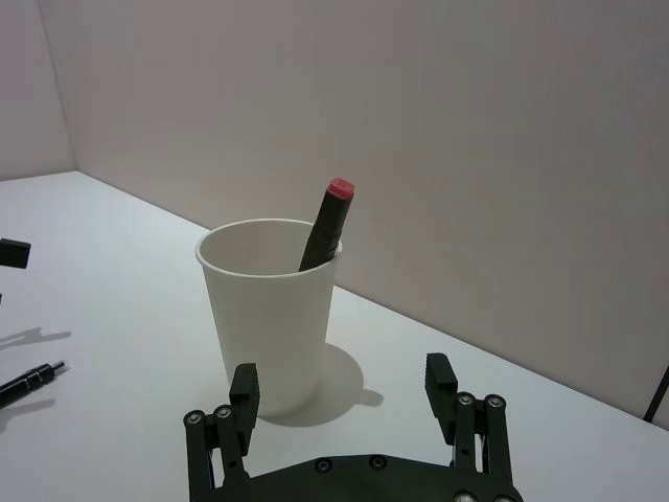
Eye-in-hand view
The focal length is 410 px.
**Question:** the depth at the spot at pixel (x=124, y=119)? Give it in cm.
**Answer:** 62.4

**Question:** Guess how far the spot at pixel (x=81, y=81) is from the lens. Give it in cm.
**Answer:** 68.4

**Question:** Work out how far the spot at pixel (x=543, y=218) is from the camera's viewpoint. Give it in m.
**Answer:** 0.268

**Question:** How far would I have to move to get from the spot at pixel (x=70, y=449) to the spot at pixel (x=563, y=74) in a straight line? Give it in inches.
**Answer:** 14.3

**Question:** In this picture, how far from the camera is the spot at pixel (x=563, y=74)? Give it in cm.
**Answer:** 23.3

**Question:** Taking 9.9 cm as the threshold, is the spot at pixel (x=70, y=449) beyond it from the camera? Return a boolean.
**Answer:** True

